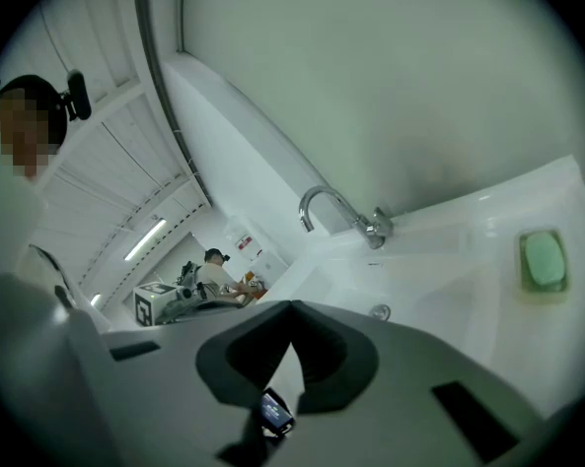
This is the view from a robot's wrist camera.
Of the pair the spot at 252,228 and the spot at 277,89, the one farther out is the spot at 252,228.
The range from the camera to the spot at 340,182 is 23.7 inches.
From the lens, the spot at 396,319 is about 12.8 inches away.
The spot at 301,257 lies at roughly 32.7 inches from the camera.
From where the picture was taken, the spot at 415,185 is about 14.9 inches away.
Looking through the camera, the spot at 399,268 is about 13.0 inches away.
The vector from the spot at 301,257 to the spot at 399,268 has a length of 21.6 inches.
